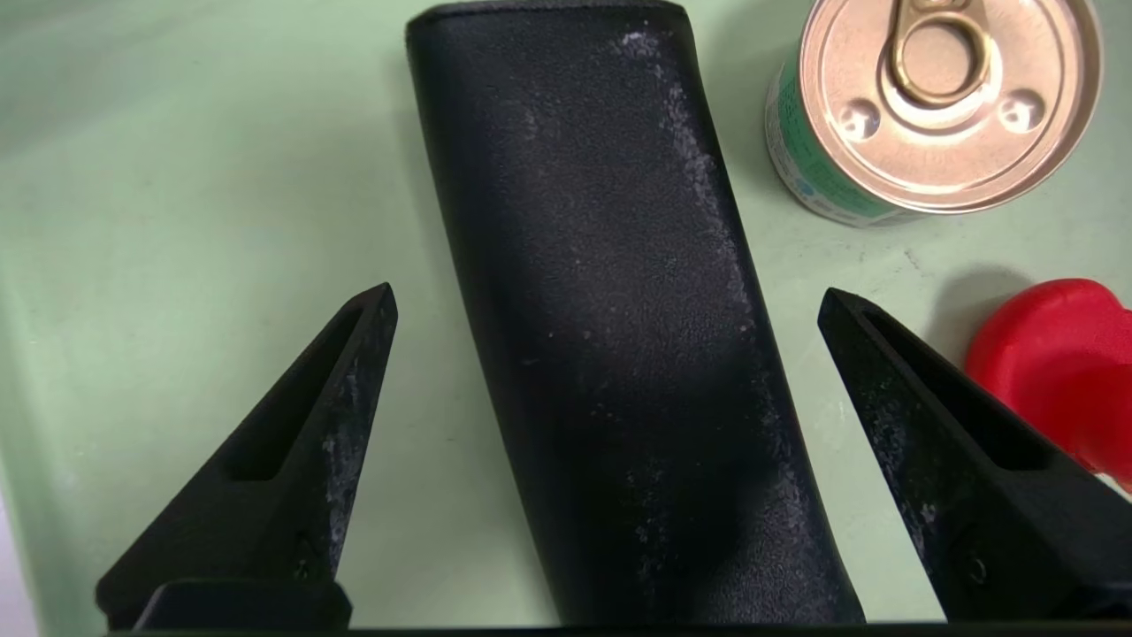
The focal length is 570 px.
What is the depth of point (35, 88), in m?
0.18
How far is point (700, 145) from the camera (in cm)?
13.4
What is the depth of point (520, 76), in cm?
13.1
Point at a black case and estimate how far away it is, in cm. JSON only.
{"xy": [631, 361], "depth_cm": 12.9}
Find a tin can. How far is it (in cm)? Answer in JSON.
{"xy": [933, 94], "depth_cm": 13.0}
